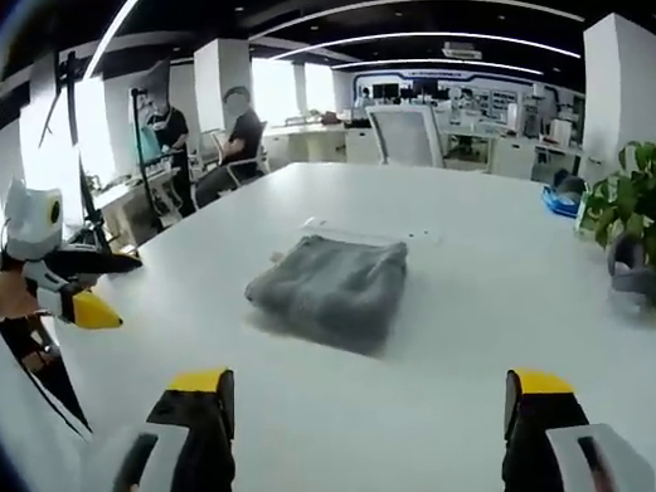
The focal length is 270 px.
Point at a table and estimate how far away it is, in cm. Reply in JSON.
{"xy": [474, 276], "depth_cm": 39.3}
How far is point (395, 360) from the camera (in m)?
0.272
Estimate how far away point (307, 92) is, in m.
5.537
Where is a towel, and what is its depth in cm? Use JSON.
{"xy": [329, 287], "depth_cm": 33.0}
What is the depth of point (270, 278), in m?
0.343
